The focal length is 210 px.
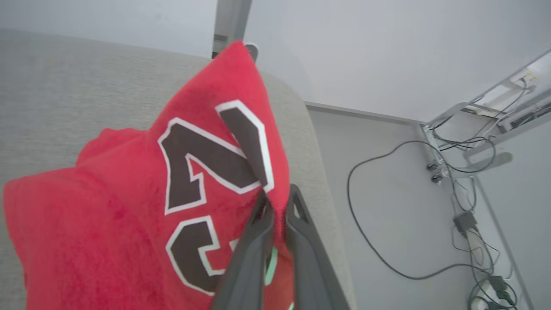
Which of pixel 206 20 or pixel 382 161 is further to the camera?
pixel 382 161

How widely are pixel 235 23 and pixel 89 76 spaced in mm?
325

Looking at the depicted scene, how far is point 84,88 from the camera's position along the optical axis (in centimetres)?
23.7

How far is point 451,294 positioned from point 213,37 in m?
1.01

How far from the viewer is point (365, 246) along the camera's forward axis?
24.49 inches

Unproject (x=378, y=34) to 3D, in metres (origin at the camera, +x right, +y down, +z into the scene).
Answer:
(0.280, -0.322, 0.562)

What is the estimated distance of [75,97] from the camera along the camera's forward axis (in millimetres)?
227

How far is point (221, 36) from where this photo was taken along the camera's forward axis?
0.49m

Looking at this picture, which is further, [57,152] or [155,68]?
[155,68]

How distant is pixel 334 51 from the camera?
599mm

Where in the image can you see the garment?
[142, 202]

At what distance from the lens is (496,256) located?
0.74m

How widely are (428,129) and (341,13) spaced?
0.71m

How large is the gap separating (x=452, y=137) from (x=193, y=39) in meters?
1.12

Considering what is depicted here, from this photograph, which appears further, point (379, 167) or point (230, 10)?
point (379, 167)

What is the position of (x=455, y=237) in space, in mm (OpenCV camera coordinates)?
(657, 305, 748)

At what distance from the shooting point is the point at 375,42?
1.917 feet

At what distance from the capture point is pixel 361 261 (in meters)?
0.60
